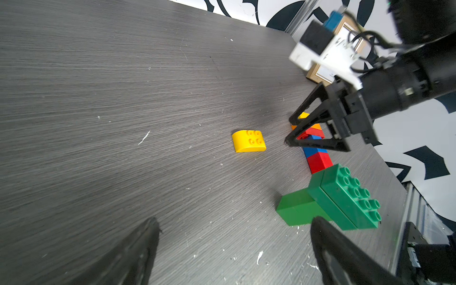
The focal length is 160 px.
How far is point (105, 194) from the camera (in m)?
0.166
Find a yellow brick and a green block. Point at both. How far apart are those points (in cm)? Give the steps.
Yellow brick: at (247, 139), depth ≈ 27.2 cm
Green block: at (298, 209), depth ≈ 21.8 cm
Gap in the image plane ≈ 11.0 cm
Depth gap = 27.2 - 21.8 = 5.4 cm
Straight-line distance = √(gap in the image plane² + depth gap²) = √(11.0² + 5.4²) = 12.3 cm
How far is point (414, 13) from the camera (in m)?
0.148
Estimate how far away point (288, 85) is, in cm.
48.4
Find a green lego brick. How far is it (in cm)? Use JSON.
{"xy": [341, 186], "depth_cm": 17.0}
